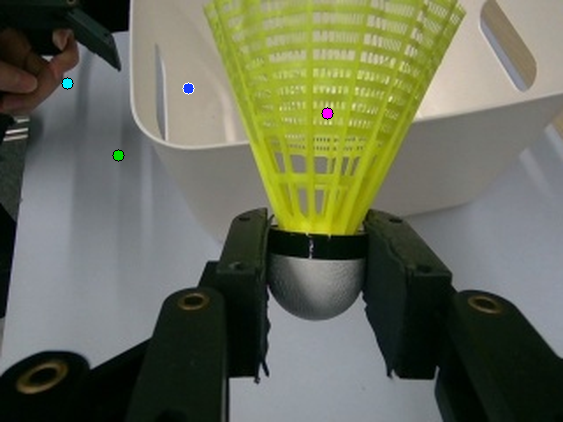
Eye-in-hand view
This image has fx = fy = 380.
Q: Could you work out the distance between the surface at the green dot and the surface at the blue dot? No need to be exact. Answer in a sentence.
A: That's roughly 4 inches.
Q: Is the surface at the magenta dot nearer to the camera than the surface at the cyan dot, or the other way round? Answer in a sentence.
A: The surface at the magenta dot is nearer the lens.
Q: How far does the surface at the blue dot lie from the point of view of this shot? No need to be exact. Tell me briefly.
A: Maybe 13 inches.
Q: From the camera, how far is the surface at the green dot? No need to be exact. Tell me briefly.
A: 14 inches or so.
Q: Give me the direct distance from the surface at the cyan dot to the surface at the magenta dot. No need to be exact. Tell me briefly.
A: Around 17 inches, point to point.
